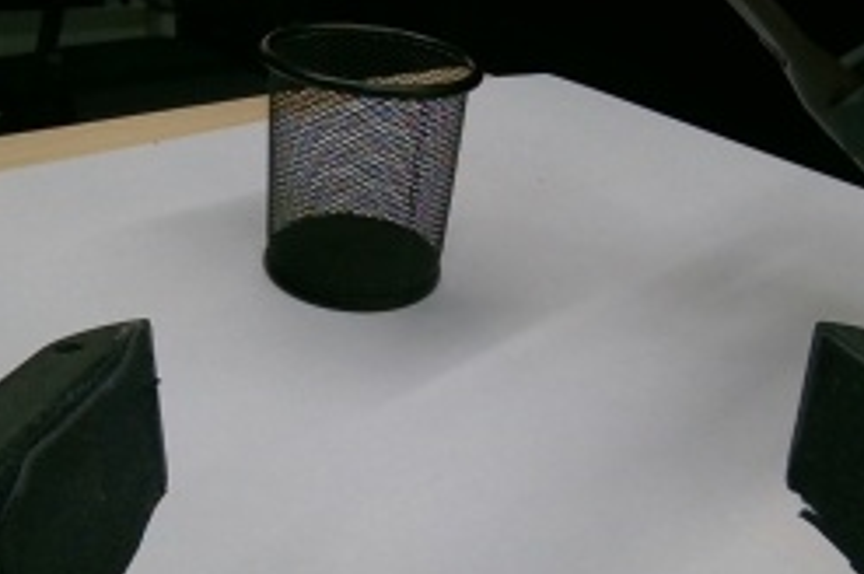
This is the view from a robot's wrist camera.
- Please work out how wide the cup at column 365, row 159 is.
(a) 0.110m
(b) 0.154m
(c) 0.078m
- (c)
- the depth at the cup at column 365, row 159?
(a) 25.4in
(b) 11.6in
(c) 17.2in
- (b)
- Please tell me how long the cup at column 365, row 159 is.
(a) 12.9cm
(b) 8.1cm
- (a)
